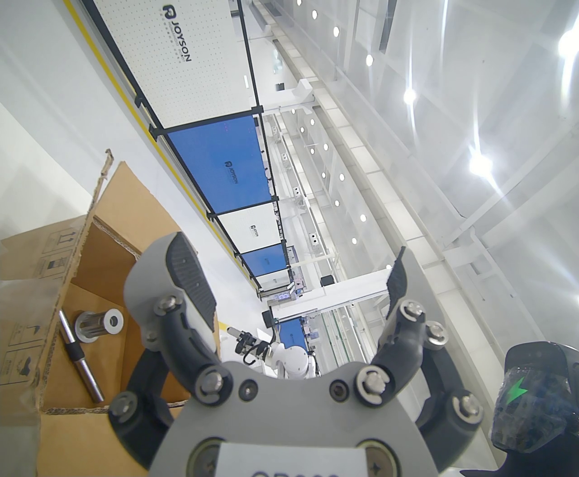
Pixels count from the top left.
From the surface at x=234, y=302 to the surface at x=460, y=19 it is 606 centimeters.
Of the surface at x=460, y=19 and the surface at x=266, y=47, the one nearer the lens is the surface at x=460, y=19.
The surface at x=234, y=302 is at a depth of 361 centimeters.
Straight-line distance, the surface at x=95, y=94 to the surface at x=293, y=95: 708 centimeters.
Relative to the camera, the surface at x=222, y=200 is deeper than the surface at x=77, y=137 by 200 centimeters.
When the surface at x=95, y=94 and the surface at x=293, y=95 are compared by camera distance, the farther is the surface at x=293, y=95.
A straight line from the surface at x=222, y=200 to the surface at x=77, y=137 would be 202 centimeters long.
